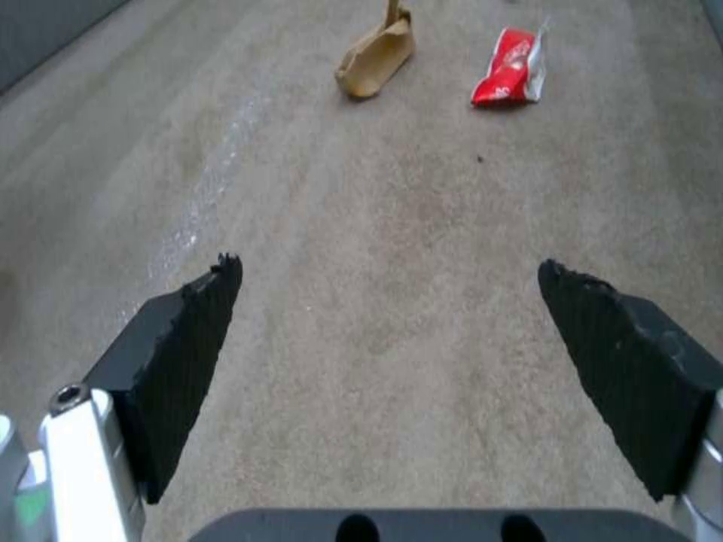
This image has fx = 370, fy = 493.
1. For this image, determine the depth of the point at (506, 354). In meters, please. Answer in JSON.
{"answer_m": 0.361}
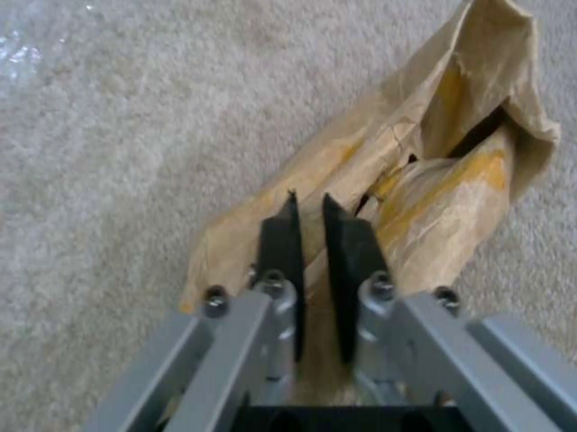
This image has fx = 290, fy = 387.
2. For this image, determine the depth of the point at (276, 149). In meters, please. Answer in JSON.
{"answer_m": 0.165}
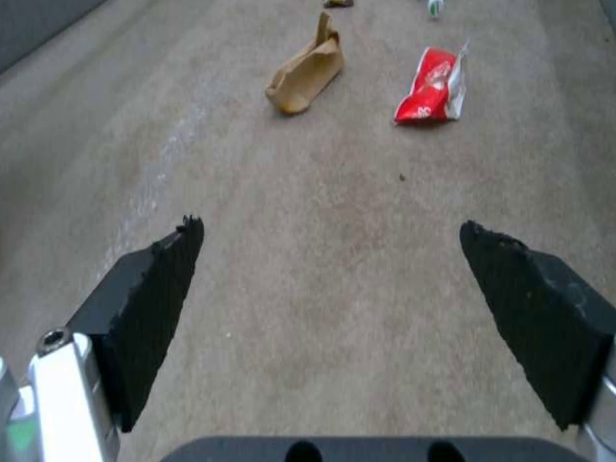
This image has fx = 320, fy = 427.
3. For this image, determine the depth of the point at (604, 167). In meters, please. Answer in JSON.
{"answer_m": 0.444}
